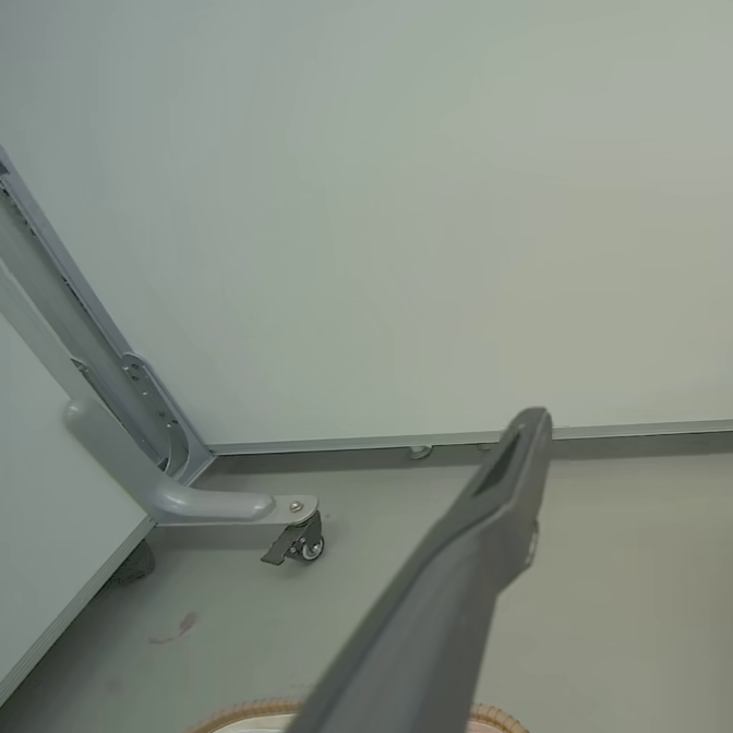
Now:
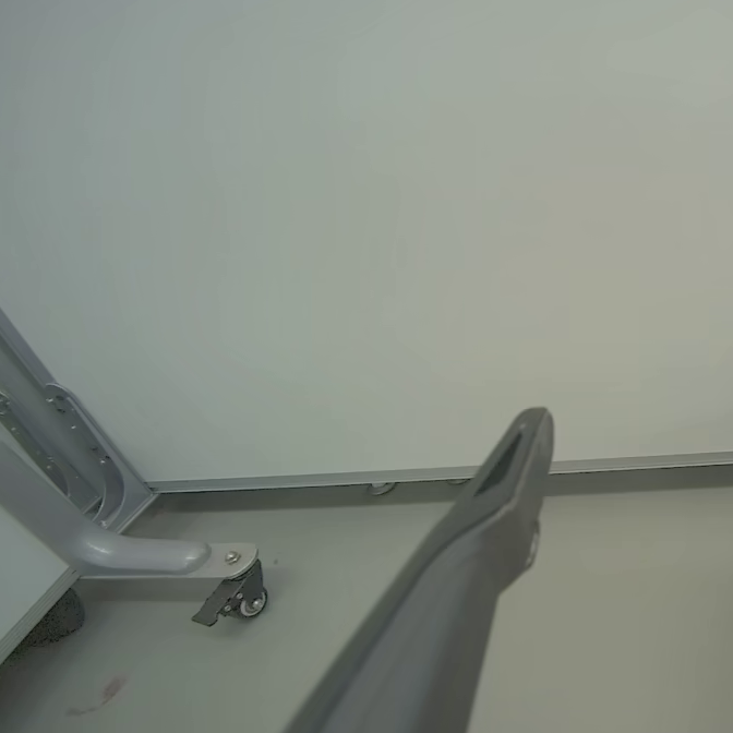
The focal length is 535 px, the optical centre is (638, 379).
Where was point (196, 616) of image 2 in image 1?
[265, 557]
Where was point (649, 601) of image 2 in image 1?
[662, 546]
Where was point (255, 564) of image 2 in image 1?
[315, 514]
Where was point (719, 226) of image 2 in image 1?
[728, 219]
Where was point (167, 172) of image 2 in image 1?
[254, 166]
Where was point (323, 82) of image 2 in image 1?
[397, 93]
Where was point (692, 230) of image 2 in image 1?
[705, 223]
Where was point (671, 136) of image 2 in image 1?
[689, 143]
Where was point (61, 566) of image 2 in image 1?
[141, 514]
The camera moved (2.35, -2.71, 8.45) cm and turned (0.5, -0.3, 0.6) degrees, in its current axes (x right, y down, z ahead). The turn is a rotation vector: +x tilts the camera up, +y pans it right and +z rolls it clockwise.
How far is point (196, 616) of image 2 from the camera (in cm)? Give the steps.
In image 1: (265, 557)
Lens distortion: too large to triangulate
Depth by eye ≈ 54.3 cm
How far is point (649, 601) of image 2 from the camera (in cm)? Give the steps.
In image 1: (662, 546)
Lens distortion: small
Without the rotation = (662, 546) rotated by (-0.5, 0.3, -0.6) degrees = (667, 551)
Shift in y = 551 - 601 = -50 px
Pixels from centre = 551 - 379 = 172 px
Depth = (focal length · move down - pixels from centre · move ahead) / shift = (535 · (-2.71) - 172 · 8.45) / (-50) = (-1449.85 - 1453.4) / (-50) = -2903.25 / (-50) = 58.1 cm
